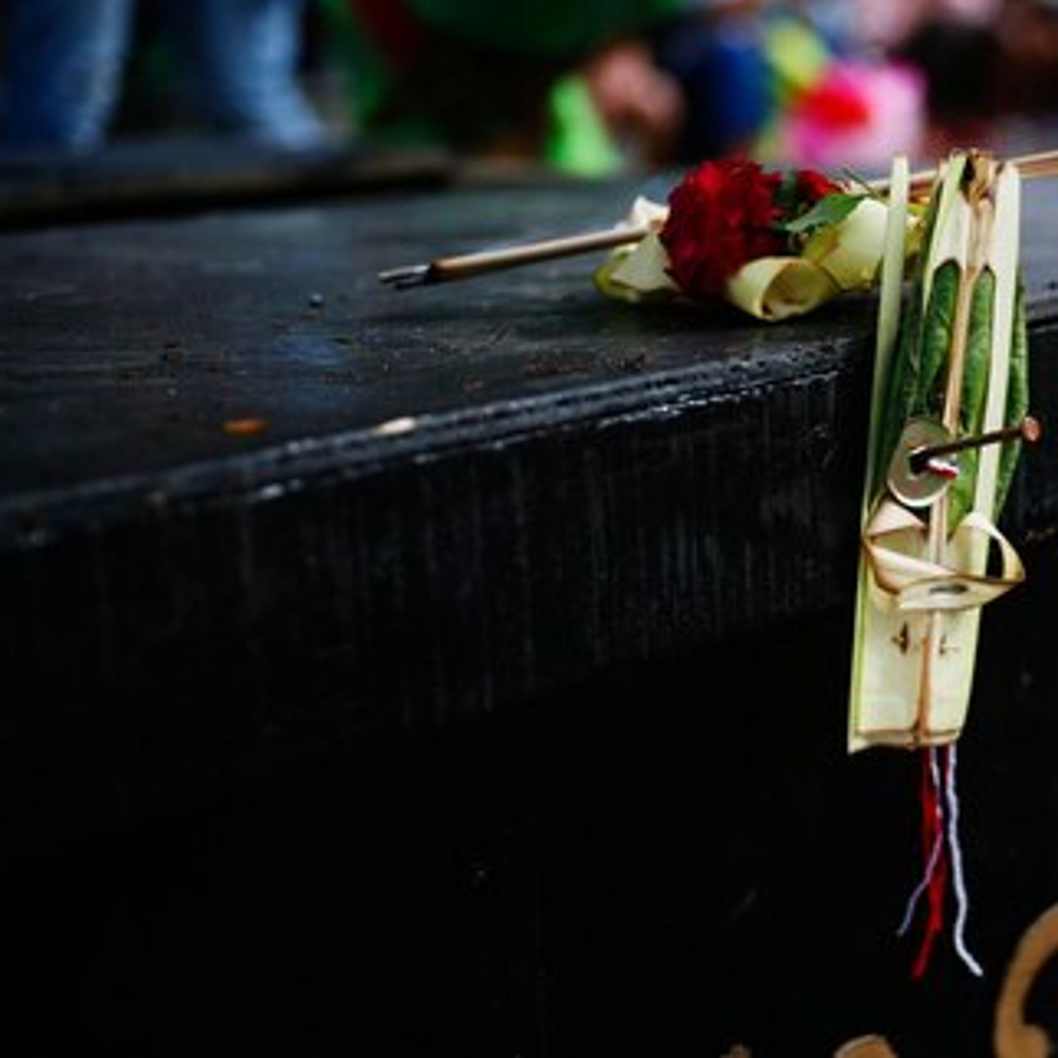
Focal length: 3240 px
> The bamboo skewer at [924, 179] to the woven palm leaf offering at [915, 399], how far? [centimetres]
It's about 7.7 centimetres.
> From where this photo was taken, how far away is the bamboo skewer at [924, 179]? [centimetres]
89.3 centimetres, roughly.
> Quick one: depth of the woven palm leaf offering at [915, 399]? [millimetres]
Its depth is about 845 millimetres.
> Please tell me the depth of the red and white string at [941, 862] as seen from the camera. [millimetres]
Approximately 948 millimetres.
